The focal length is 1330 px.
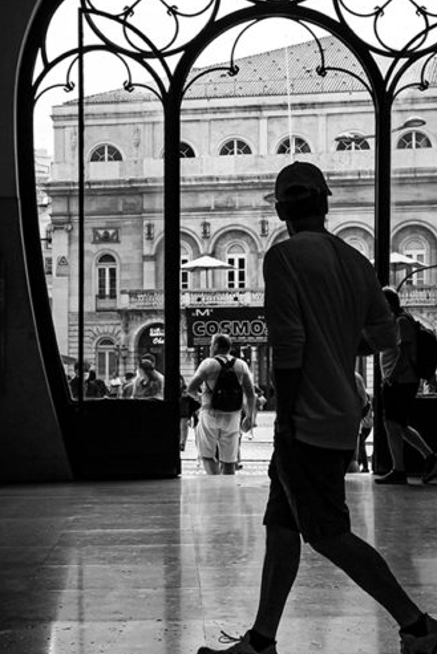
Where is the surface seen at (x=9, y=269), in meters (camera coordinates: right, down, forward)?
(-1.59, -0.43, 10.28)

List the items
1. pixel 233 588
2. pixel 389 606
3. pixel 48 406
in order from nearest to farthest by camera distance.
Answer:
pixel 389 606
pixel 233 588
pixel 48 406

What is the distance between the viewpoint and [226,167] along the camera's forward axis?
11009mm

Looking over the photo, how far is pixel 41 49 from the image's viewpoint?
1046 centimetres

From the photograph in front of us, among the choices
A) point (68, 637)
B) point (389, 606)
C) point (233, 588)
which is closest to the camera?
point (389, 606)

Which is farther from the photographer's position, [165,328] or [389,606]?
[165,328]

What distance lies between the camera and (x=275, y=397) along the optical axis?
3.81 m

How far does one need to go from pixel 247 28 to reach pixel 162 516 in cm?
451

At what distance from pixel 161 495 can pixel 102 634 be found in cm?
482

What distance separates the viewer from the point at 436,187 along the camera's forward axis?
10554 mm

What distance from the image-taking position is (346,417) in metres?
3.77

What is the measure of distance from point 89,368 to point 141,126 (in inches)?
76.5

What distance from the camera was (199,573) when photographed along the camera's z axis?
222 inches

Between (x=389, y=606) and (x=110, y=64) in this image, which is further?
(x=110, y=64)

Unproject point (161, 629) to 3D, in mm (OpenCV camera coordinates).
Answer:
(-193, 1021, 4457)

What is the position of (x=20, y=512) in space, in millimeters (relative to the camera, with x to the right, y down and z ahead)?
(-1206, 1135, 8140)

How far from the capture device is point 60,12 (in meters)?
10.5

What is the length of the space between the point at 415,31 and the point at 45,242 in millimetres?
3345

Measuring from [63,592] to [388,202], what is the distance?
609 cm

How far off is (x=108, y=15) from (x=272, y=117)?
154cm

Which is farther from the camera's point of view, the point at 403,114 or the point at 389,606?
the point at 403,114

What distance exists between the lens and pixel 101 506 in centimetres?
852

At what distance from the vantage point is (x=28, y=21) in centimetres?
1028
